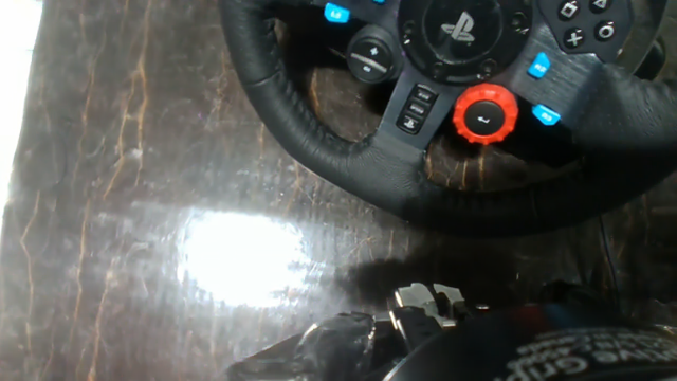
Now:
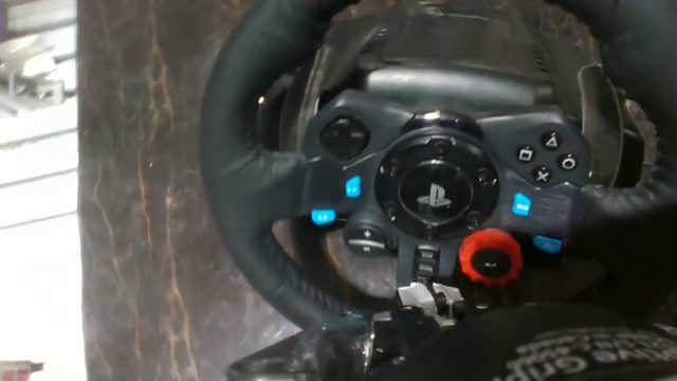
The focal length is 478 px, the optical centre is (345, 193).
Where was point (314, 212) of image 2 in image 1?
[328, 5]
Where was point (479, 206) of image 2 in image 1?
[498, 55]
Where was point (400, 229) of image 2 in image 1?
[408, 57]
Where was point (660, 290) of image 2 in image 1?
[628, 190]
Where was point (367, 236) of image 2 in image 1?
[373, 54]
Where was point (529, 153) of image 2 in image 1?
[572, 9]
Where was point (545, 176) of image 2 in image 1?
[577, 39]
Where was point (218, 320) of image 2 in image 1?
[178, 115]
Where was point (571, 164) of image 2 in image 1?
[608, 33]
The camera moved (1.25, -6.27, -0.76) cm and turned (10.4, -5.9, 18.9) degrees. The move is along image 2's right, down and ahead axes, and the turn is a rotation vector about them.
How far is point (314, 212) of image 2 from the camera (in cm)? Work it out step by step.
Same point in image 1: (328, 5)
Lens distortion: small
Without the rotation = (328, 5) rotated by (-10.4, 5.9, -18.9) degrees = (333, 105)
Shift in y = 105 − 212 = -107 px
Pixels from centre = 105 − 193 = -88 px
Depth = (focal length × move down − pixels from centre × move ahead) / shift = (478 × (-6.27) − (-88) × (-0.76)) / (-107) = (-2997.06 − 66.88) / (-107) = -3063.94 / (-107) = 28.6 cm
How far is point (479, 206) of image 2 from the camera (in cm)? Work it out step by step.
Same point in image 1: (498, 55)
Lens distortion: small
Without the rotation = (498, 55) rotated by (-10.4, 5.9, -18.9) degrees = (506, 92)
Shift in y = 92 − 206 = -114 px
Pixels from centre = 92 − 193 = -101 px
Depth = (focal length × move down − pixels from centre × move ahead) / shift = (478 × (-6.27) − (-101) × (-0.76)) / (-114) = (-2997.06 − 76.76) / (-114) = -3073.82 / (-114) = 27.0 cm
